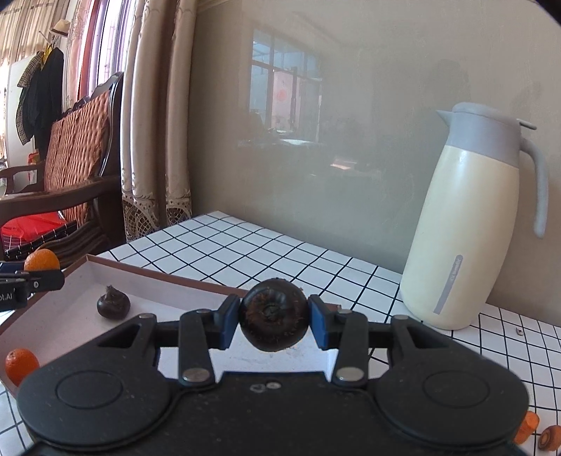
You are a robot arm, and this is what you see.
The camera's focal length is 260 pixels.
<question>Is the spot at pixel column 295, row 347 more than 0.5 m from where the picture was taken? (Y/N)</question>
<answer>N</answer>
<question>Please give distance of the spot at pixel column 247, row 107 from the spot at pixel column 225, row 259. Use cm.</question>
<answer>32.6</answer>
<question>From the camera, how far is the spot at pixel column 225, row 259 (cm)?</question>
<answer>41.4</answer>
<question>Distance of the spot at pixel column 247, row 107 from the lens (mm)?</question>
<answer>506</answer>
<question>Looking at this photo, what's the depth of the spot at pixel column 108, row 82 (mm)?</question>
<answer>699</answer>
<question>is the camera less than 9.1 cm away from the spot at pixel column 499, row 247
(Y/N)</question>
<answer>N</answer>
